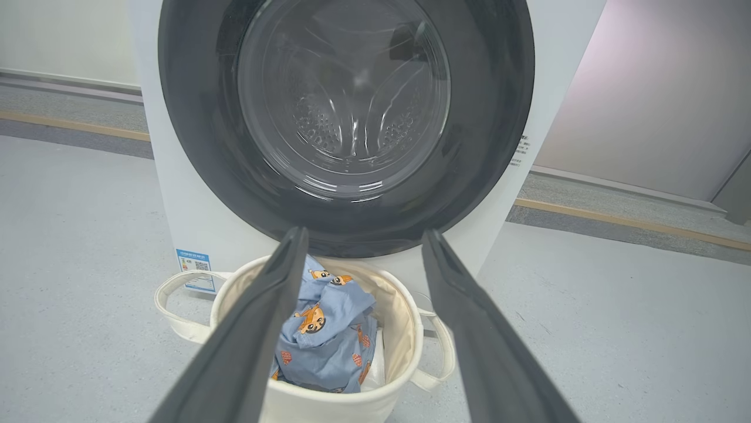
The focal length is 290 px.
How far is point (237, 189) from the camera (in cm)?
45.8
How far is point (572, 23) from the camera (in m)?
0.35
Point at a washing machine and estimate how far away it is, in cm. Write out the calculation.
Location: (350, 115)
Edges: (154, 153), (536, 153)
Size in the image = 536 - 154 = 382 px
True size ≈ 61.4 cm
Distance = focal length × true size / size in the image = 290 × 61.4 / 382 = 46.6 cm
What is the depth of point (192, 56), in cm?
36.9
